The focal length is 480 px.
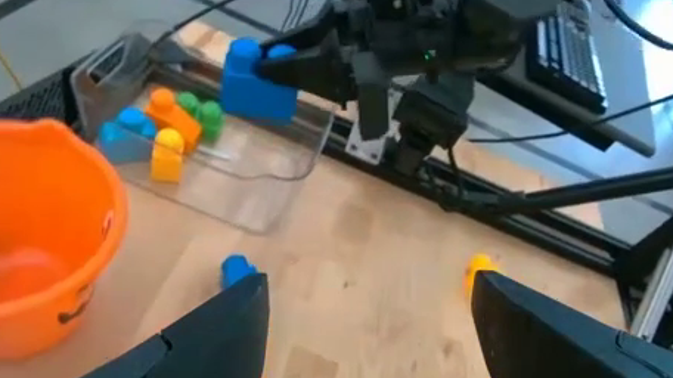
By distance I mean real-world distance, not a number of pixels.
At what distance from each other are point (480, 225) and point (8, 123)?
0.56m

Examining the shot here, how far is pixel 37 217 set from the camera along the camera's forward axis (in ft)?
1.32

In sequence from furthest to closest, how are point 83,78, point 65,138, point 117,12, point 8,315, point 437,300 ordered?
point 117,12 → point 437,300 → point 83,78 → point 65,138 → point 8,315

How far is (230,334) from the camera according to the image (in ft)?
0.25

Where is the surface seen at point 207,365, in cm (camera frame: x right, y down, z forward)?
(-1.8, 2.5, 6.6)

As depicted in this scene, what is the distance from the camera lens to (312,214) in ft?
1.92

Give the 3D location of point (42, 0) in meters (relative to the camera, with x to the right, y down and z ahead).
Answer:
(-1.249, -0.797, 1.998)

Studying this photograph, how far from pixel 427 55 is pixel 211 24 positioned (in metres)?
2.18

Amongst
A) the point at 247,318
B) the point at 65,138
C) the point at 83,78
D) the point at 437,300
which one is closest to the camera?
the point at 247,318

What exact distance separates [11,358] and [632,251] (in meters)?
0.73

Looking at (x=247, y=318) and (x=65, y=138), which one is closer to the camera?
(x=247, y=318)

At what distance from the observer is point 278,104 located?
41.1 cm

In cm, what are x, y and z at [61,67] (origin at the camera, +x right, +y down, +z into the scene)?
(-104.4, -46.2, 178.6)

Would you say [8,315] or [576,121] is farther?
[576,121]

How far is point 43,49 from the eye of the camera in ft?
5.95

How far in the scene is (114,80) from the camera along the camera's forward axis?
1.778ft

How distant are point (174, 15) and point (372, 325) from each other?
2148 millimetres

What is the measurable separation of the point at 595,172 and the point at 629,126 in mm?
1847

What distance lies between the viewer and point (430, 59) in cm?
36.8

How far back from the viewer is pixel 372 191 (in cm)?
65.0

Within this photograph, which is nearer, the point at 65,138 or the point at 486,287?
the point at 486,287

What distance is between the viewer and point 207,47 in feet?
2.42

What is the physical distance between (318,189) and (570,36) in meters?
0.71
